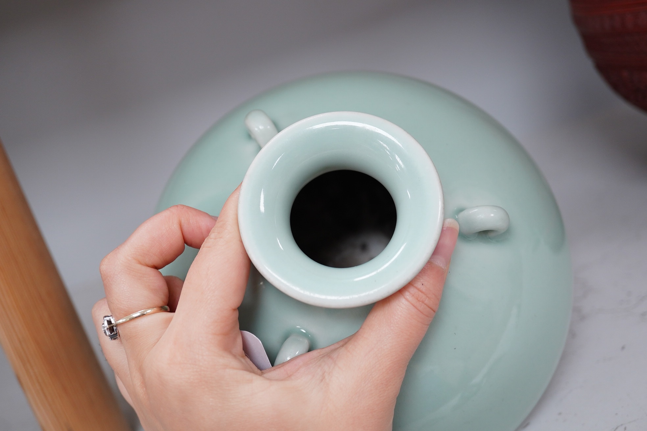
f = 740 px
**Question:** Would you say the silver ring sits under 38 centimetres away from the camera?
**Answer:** yes

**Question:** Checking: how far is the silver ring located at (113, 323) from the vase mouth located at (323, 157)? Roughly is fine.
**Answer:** 8 centimetres

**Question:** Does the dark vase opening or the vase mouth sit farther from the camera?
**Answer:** the dark vase opening

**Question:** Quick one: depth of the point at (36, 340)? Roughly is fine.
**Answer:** 24 centimetres

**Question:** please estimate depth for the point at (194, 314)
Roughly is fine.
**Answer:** 20 centimetres

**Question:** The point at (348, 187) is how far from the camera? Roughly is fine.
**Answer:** 26 centimetres

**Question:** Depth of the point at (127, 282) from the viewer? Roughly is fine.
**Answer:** 22 centimetres

